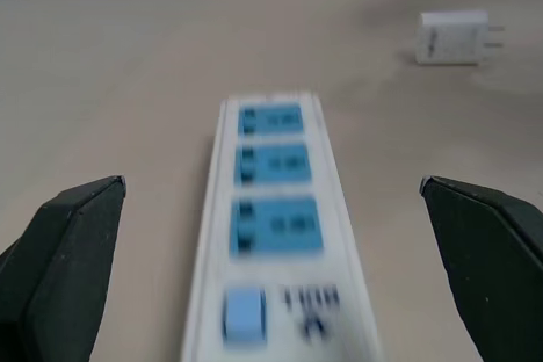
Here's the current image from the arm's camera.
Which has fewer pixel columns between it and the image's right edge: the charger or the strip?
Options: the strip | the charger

the charger

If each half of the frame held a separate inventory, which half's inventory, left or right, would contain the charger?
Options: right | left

right

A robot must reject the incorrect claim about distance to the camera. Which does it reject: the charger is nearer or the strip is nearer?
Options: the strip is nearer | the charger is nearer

the charger is nearer

